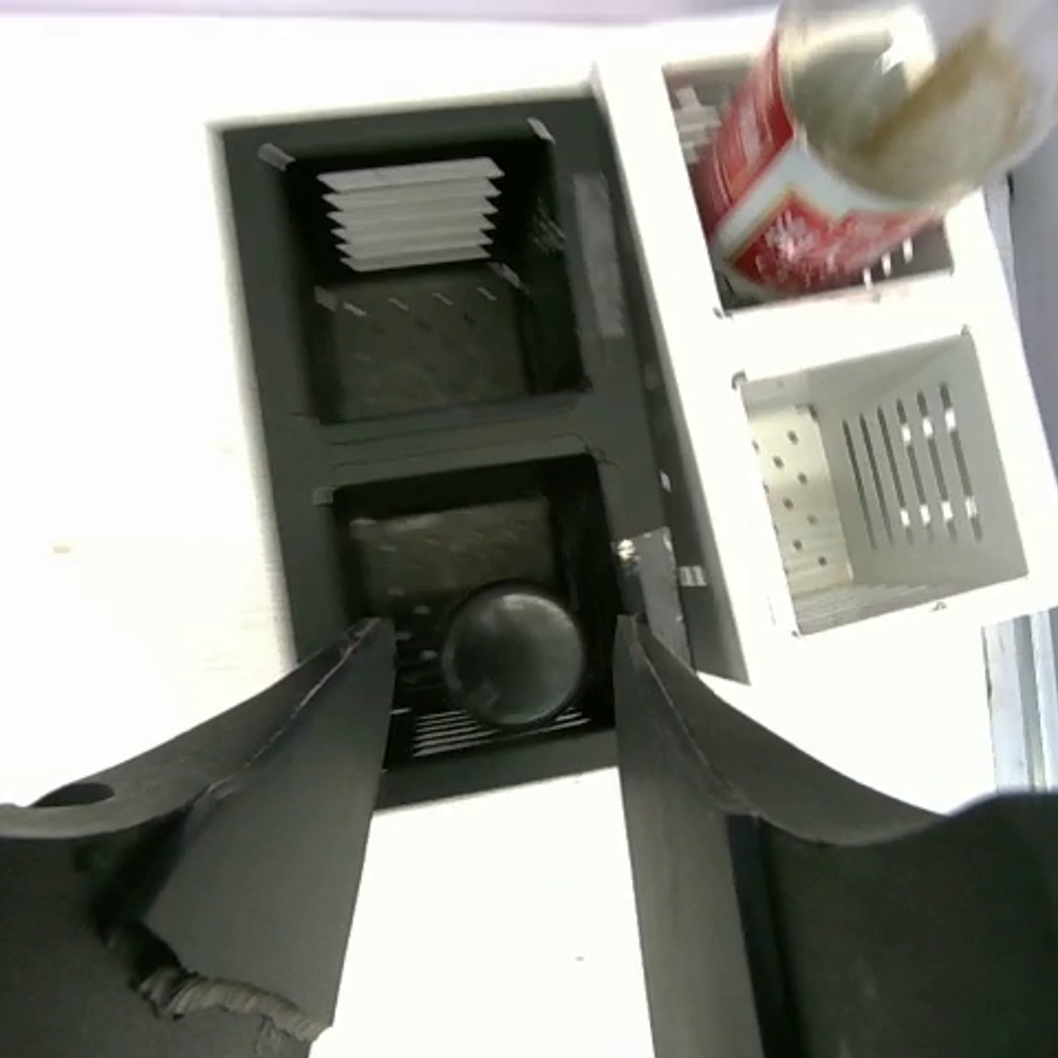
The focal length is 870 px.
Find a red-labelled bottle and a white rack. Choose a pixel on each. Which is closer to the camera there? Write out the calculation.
Red-labelled bottle: at (878, 109), depth ≈ 18.6 cm
White rack: at (873, 474), depth ≈ 32.4 cm
Depths: 18.6 < 32.4
Closer: red-labelled bottle
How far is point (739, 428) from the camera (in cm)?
24.0
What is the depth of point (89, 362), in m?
0.343
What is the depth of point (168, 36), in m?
0.354
